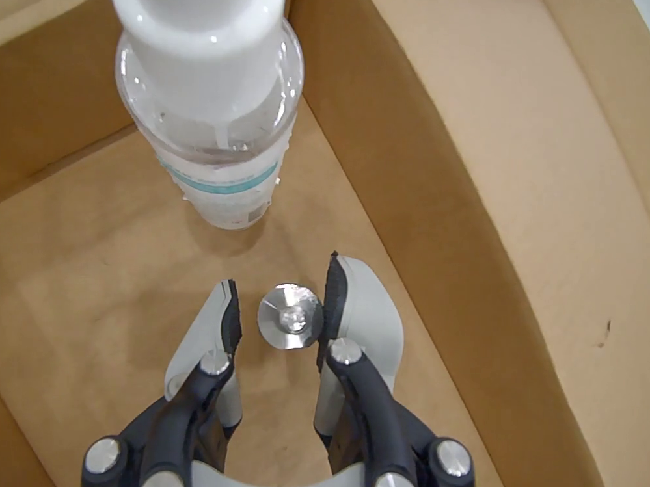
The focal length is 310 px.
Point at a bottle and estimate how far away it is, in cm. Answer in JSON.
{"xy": [210, 101], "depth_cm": 5.5}
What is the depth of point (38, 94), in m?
0.109
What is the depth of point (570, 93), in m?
0.167
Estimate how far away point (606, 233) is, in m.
0.140
